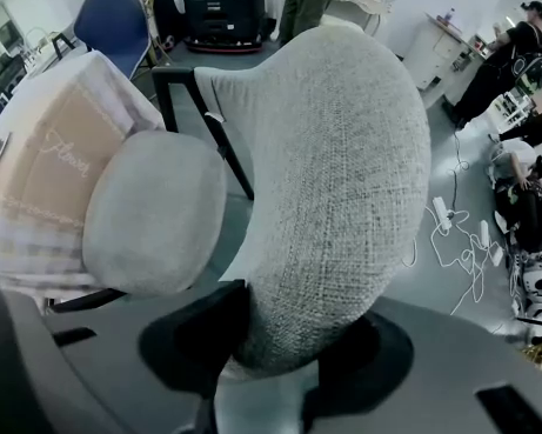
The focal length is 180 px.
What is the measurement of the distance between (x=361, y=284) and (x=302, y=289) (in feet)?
0.08

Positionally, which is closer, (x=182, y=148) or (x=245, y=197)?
(x=182, y=148)

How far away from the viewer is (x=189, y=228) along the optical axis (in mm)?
333

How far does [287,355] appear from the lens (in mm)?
84

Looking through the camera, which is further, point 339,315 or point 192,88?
point 192,88

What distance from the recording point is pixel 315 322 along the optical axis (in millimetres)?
74

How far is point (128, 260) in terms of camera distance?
29.1 cm

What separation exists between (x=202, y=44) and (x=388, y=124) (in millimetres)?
1805

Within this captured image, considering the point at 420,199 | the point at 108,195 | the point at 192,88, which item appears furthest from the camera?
the point at 108,195

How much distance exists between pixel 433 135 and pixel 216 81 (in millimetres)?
1801

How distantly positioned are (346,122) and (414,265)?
1.09 meters

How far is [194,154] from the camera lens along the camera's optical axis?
15.58 inches

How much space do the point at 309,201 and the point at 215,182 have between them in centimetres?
33.3

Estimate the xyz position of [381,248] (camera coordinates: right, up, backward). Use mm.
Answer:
(44, -13, -64)

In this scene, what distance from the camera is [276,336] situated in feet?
0.28

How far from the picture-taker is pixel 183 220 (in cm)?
33.7

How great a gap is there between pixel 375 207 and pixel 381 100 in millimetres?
58

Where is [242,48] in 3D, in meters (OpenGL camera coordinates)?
(-0.240, 1.362, -1.070)

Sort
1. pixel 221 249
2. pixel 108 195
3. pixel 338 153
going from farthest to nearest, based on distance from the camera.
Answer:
pixel 221 249, pixel 108 195, pixel 338 153

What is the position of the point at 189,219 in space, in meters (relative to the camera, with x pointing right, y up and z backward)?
(-0.162, -0.007, -0.340)

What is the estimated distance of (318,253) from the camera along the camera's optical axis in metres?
0.08

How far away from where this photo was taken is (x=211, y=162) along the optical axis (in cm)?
39.8

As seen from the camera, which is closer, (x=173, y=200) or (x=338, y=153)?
(x=338, y=153)
